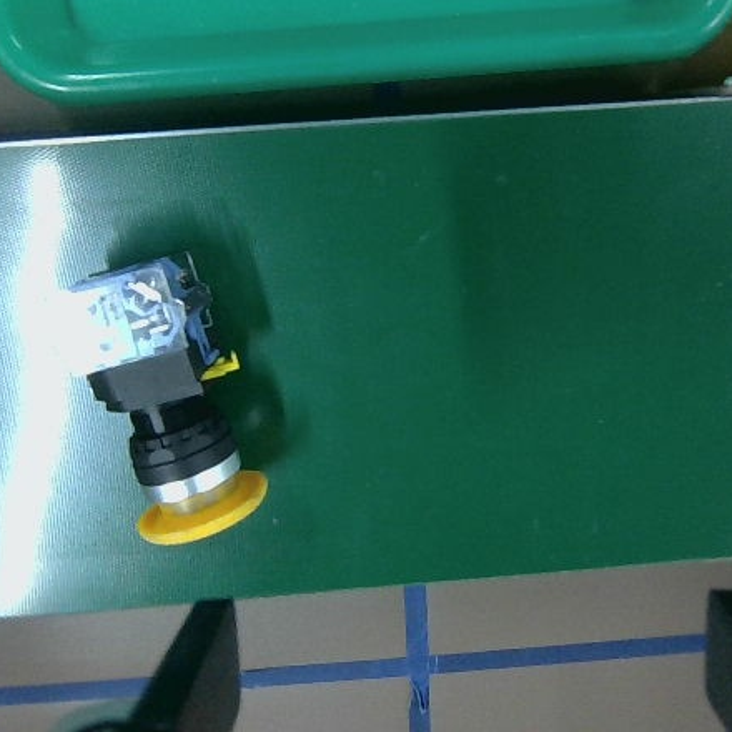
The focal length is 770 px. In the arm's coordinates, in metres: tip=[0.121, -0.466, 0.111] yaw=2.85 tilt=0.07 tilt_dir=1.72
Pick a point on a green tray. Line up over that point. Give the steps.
Green tray: pixel (93, 17)
Where the gripper would land: (446, 509)
Offset right in the picture: about -0.105 m
Offset up in the picture: about 0.142 m
Picture right, in the arm's axes = (cos(yaw), sin(yaw)) = (cos(2.85), sin(2.85)) = (-0.958, 0.287)
Picture up, in the arm's axes = (-sin(yaw), cos(yaw)) = (-0.287, -0.958)
Move = offset right * picture right + offset up * picture up = -0.105 * (-0.958, 0.287) + 0.142 * (-0.287, -0.958) = (0.060, -0.166) m
New position = tip + move = (0.121, -0.466) + (0.060, -0.166) = (0.181, -0.632) m
Distance to move = sqrt(0.060^2 + (-0.166)^2) = 0.177 m
Lined up to begin with (within 0.02 m)? 0.177 >= 0.02, so no
